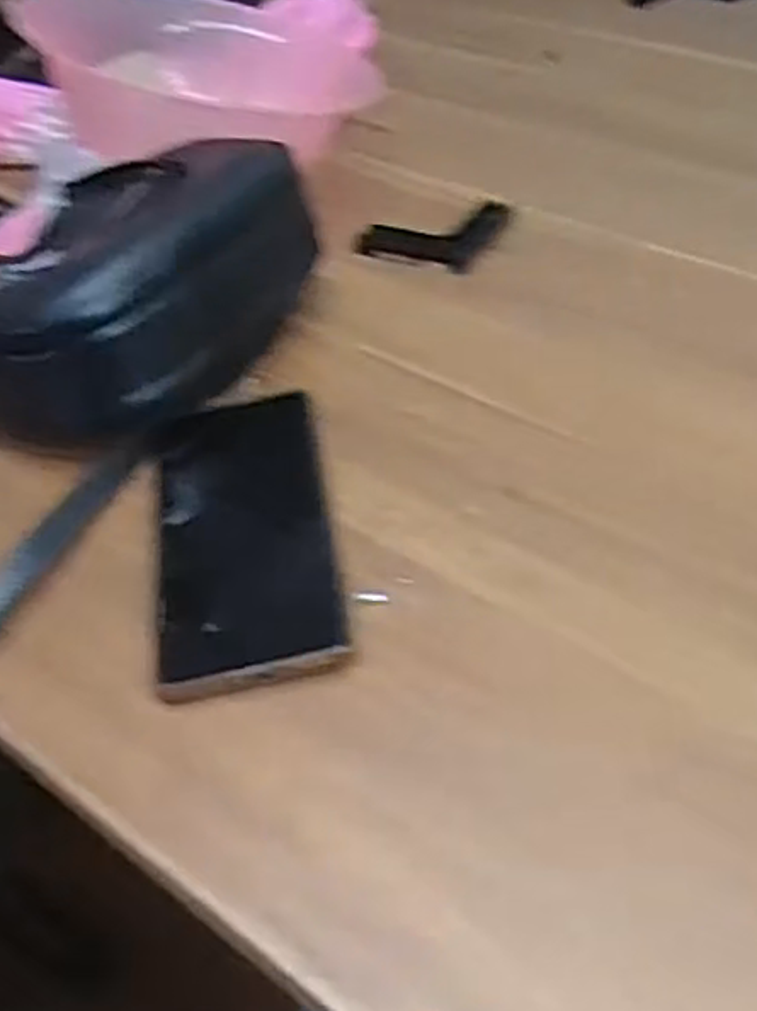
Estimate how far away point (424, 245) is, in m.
0.64
